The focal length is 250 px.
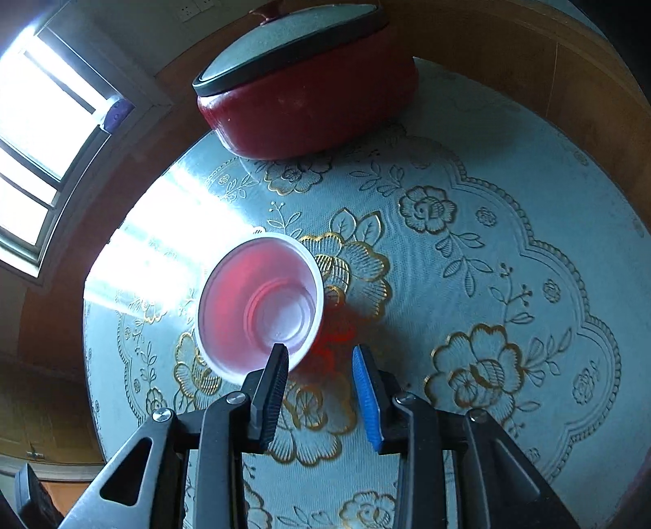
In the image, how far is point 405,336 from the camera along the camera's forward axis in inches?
7.40

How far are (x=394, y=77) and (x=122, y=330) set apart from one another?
1.812 feet

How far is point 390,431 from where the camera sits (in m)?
0.067

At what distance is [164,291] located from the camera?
310mm

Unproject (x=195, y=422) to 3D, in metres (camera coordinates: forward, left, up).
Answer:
(0.068, 0.043, -0.048)

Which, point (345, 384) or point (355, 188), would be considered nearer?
point (345, 384)

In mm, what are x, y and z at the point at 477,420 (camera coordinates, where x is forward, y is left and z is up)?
(61, -52, -45)

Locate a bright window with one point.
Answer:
(37,134)

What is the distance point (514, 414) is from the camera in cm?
13.2

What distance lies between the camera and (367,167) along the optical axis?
0.839 ft

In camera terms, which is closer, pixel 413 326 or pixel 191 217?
pixel 413 326

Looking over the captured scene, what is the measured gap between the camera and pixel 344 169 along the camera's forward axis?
0.265 meters

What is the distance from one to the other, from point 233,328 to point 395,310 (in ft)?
0.469

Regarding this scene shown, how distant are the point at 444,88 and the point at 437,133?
0.134m

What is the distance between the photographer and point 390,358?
0.612 ft

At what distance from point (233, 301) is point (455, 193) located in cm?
23.8

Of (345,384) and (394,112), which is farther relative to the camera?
(394,112)

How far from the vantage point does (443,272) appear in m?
0.193
